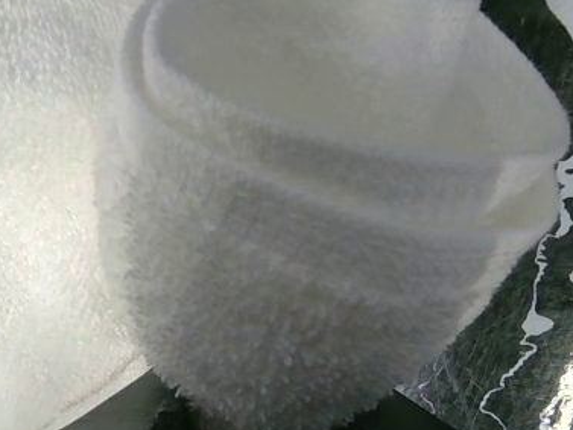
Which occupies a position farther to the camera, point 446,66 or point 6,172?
point 6,172

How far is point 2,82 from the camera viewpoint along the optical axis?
12.2 centimetres

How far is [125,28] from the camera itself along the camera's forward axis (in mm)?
114

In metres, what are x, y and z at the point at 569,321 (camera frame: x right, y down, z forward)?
(0.068, 0.026, 0.144)

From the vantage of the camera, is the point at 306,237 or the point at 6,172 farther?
the point at 6,172

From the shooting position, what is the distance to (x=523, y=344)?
15.0cm

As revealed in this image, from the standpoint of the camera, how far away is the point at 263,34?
0.321 feet

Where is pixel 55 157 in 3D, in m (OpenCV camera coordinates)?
(-0.051, -0.013, 0.131)

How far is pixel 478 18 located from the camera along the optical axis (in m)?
0.109

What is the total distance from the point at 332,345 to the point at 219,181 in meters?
0.031

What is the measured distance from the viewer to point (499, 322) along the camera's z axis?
14.8 centimetres

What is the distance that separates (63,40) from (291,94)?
0.053 metres

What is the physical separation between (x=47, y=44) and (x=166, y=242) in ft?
0.175

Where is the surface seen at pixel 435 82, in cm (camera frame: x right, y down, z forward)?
(2.4, -2.1, 9.9)

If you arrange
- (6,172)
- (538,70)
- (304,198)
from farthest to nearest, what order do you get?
(6,172) > (538,70) > (304,198)

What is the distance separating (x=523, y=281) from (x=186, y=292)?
8.6 centimetres

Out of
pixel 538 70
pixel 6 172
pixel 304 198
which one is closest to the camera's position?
pixel 304 198

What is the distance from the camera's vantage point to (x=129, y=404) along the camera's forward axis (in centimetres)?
9.1

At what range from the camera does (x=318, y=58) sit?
9.8cm

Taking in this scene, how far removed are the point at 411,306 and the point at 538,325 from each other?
2.84 inches

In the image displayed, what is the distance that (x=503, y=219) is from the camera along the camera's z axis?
0.302 ft

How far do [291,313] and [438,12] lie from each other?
0.187 feet
